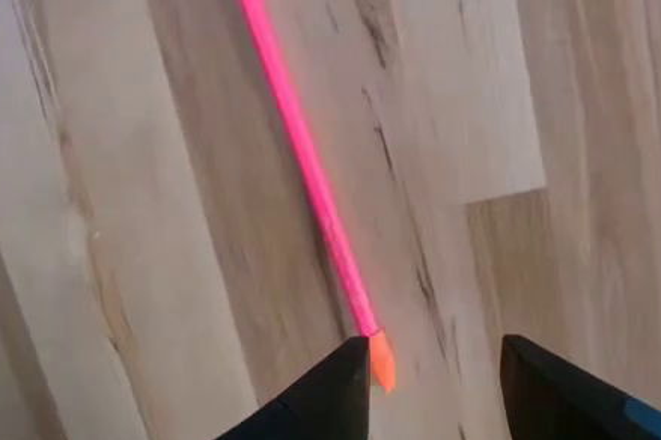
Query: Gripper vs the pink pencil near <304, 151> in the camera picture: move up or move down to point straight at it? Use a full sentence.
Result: In the camera picture, the jaws need to travel toward the pink pencil near <304, 151> by going up.
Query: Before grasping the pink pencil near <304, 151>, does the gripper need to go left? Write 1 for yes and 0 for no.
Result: 1
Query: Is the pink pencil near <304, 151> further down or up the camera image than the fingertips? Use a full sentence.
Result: The pink pencil near <304, 151> is further up in the camera image.
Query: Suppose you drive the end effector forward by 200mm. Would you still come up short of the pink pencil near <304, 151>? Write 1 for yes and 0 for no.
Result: 0
